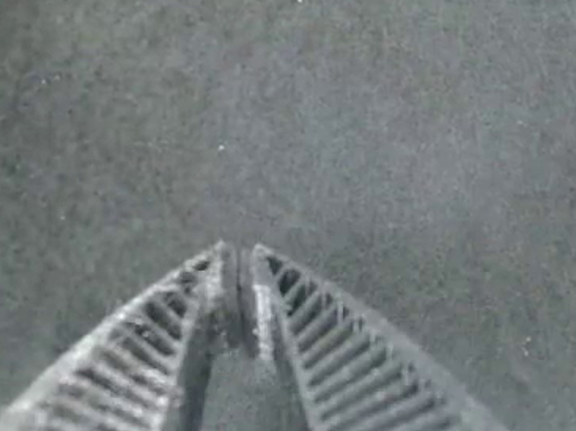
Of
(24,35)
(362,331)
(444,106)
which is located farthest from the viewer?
(444,106)

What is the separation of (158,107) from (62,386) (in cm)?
8.1

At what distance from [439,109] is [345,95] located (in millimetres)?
26

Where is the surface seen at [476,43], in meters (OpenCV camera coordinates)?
(0.050, -0.045, 0.186)

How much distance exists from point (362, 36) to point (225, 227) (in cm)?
5.9

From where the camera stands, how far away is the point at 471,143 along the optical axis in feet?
0.60

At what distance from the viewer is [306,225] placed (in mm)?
170

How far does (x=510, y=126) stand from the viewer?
0.19 m

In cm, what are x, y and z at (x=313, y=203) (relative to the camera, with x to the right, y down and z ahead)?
(0.6, -0.3, 17.1)

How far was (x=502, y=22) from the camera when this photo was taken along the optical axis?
0.617ft

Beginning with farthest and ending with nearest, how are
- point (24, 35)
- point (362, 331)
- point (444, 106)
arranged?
point (444, 106) > point (24, 35) > point (362, 331)

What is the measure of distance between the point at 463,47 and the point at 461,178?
0.04 meters

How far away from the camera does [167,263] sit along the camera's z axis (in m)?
0.16

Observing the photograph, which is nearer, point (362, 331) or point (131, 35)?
point (362, 331)

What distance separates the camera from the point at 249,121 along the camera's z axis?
6.64 inches

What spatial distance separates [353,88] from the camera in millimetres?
176

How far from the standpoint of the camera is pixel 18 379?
0.500ft

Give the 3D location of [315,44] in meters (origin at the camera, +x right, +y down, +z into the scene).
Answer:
(0.007, -0.042, 0.174)

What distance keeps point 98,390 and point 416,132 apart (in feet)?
0.36

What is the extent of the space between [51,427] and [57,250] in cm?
7.0

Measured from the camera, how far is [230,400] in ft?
0.52

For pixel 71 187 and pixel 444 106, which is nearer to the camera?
pixel 71 187
